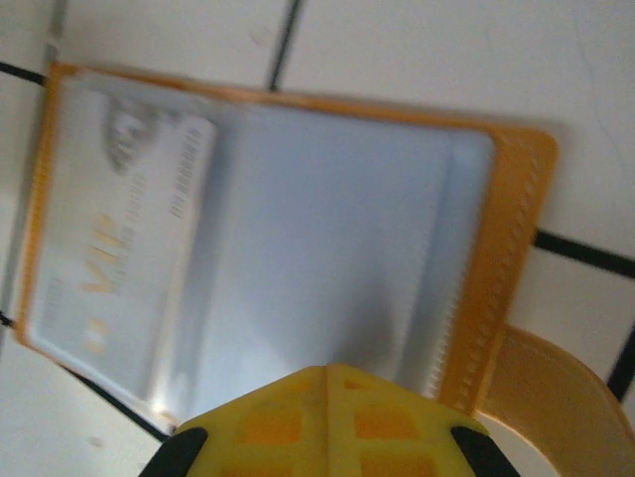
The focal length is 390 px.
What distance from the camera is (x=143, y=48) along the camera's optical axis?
128 mm

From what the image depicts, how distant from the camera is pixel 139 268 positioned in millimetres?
117

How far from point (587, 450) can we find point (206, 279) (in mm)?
94

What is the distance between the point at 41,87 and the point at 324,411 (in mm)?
162

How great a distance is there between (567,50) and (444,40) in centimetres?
2.5

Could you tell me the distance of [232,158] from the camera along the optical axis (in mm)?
103

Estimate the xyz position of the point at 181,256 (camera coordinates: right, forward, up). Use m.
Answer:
(-0.039, 0.111, -0.004)

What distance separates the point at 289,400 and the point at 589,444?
0.059 metres

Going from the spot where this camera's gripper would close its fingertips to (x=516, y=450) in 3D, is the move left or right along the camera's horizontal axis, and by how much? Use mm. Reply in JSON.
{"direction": "right", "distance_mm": 42}

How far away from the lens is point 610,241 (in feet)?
0.256

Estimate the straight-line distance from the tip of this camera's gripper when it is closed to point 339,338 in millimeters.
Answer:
12

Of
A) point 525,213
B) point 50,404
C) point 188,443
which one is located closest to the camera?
point 188,443

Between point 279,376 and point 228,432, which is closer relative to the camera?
point 228,432

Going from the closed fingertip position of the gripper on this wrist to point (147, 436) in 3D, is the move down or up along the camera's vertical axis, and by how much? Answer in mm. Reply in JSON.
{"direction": "down", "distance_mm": 31}

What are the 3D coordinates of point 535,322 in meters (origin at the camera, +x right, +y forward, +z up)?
(0.047, 0.083, -0.017)

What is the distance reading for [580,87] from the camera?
0.260 ft

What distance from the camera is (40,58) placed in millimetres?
149

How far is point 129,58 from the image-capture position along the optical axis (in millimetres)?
130

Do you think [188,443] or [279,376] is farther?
[279,376]

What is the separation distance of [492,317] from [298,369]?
0.048 metres

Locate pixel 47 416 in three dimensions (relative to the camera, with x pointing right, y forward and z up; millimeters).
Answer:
(-107, 154, -69)

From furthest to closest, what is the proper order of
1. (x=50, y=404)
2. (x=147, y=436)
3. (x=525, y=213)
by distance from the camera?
1. (x=50, y=404)
2. (x=147, y=436)
3. (x=525, y=213)

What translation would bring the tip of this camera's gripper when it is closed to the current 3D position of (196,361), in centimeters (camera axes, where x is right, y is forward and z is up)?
(-3.6, 1.7, 0.1)

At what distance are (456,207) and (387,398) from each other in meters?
0.042

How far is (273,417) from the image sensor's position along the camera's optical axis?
0.071 metres

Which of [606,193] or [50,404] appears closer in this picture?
[606,193]

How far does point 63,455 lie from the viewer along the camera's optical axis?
15.0cm
